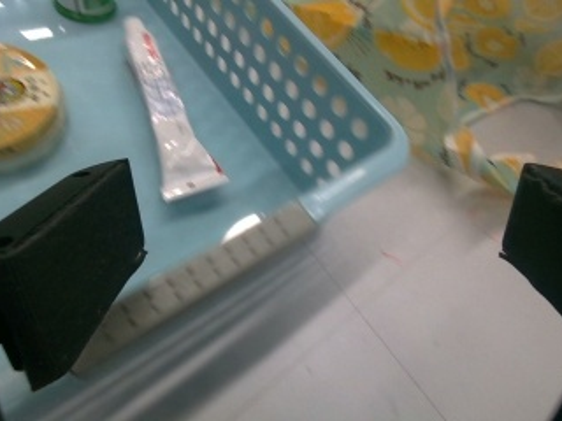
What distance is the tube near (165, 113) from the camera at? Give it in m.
About 0.217 metres.
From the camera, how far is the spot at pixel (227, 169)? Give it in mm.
Depth: 228 millimetres.
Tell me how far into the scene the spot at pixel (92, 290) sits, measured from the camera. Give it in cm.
The spot at pixel (92, 290) sits about 7.3 centimetres away.
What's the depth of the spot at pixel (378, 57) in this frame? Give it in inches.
9.0 inches or so.
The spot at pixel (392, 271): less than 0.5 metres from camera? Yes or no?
Yes.
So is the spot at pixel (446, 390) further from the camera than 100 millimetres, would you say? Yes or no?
Yes.
